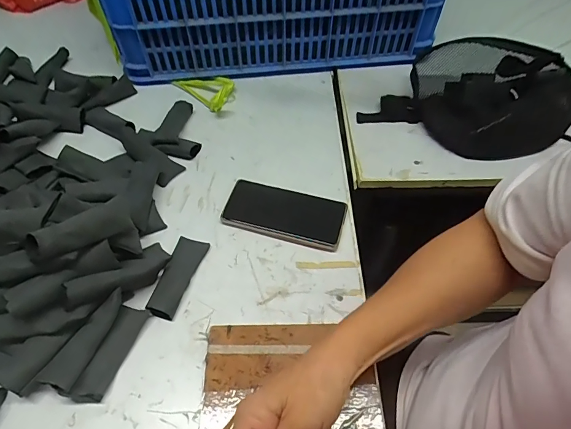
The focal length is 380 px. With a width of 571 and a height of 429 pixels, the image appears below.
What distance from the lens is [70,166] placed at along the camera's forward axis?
20.43 inches

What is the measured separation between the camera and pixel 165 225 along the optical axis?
519mm

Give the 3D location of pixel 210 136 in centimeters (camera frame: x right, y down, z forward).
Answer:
(-12.0, -12.4, 61.1)

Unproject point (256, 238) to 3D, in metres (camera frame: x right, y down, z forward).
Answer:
(-0.039, 0.031, 0.510)

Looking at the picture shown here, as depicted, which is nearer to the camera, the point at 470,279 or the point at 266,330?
the point at 470,279

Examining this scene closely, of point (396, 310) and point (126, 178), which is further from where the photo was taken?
point (126, 178)

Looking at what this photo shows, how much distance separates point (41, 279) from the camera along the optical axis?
38.2 cm

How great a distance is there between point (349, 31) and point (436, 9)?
0.142 meters

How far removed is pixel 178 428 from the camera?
38.1 cm

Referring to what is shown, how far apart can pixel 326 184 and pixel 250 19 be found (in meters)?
0.298

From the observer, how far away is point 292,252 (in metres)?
0.497

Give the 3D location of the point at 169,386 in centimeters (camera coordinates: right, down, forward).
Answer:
(-12.2, 18.0, 40.3)

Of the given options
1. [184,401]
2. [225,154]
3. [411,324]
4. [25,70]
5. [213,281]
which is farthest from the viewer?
[25,70]

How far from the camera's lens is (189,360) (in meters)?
0.419

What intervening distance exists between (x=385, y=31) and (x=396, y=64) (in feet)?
0.217

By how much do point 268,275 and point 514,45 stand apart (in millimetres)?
490

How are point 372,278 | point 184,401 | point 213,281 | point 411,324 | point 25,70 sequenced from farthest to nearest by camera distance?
point 372,278
point 25,70
point 213,281
point 184,401
point 411,324

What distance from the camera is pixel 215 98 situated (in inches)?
25.83

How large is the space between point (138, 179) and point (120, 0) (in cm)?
27.7

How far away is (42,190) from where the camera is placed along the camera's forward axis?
51.8 cm

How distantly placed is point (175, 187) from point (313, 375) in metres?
0.370

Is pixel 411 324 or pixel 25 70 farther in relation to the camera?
pixel 25 70

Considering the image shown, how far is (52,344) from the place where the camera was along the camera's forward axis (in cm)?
40.1
